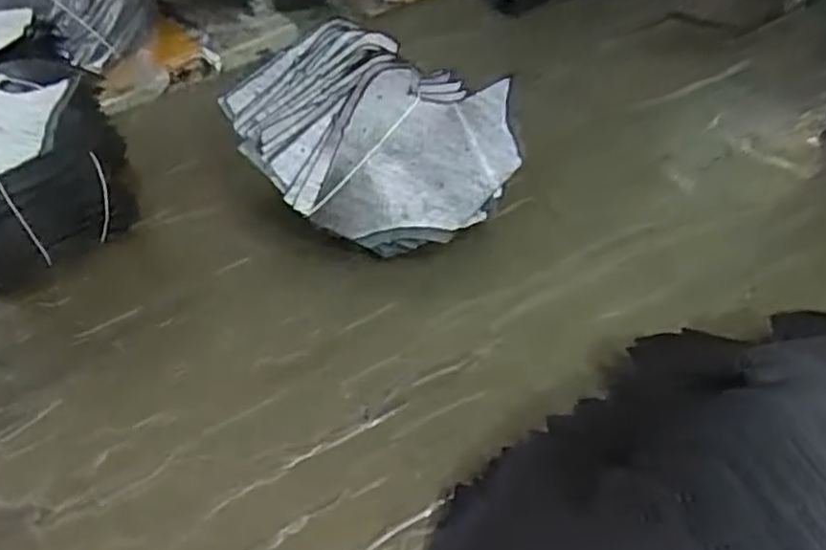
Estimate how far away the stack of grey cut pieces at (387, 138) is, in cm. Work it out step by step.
Opposite edges: (220, 98), (501, 196)
Actual span ~ 19.9 cm
Span in pixels = sqrt((501 - 220)**2 + (196 - 98)**2) = 298 px
Focal length ~ 680 px
Distance from the camera = focal length * actual span / span in pixels = 680 * 19.9 / 298 = 45.4 cm
